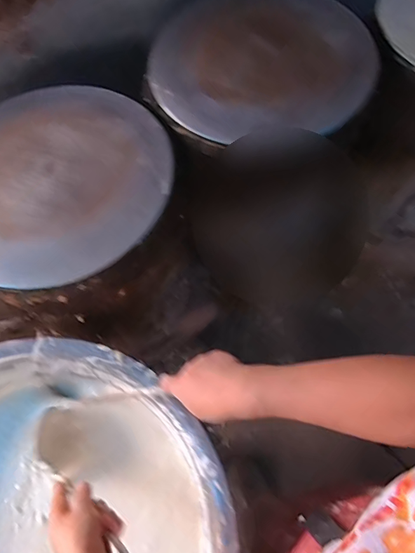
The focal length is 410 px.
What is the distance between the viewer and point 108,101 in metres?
0.696

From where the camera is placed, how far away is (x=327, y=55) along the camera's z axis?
26.87 inches

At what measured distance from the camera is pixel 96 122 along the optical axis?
670mm

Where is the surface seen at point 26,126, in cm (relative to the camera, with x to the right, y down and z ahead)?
(-30.0, -24.9, 68.0)

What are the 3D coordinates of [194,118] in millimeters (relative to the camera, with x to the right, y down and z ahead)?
(-22, -256, 668)

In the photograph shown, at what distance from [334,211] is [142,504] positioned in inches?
30.12

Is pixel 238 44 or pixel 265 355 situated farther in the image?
pixel 265 355

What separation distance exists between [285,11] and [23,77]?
53.7cm

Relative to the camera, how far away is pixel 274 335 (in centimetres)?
139.4

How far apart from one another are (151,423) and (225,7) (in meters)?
0.738

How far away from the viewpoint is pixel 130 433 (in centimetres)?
66.9

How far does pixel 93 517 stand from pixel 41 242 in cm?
35.2

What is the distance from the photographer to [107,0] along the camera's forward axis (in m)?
0.828

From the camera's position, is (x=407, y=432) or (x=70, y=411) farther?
(x=70, y=411)

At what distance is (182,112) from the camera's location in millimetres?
672

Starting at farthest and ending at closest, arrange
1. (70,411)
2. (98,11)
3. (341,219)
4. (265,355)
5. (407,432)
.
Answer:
1. (265,355)
2. (341,219)
3. (98,11)
4. (70,411)
5. (407,432)

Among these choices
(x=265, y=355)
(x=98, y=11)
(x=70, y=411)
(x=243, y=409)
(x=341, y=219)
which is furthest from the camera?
(x=265, y=355)

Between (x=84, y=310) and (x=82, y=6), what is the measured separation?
0.610 m

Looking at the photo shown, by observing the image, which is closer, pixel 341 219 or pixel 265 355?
pixel 341 219

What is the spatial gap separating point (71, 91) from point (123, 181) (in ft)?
0.780

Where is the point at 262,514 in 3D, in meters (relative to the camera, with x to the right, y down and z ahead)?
(0.103, 0.446, 0.775)

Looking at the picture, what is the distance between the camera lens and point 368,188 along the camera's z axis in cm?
97.1

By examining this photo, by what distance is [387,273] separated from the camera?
1.382 meters
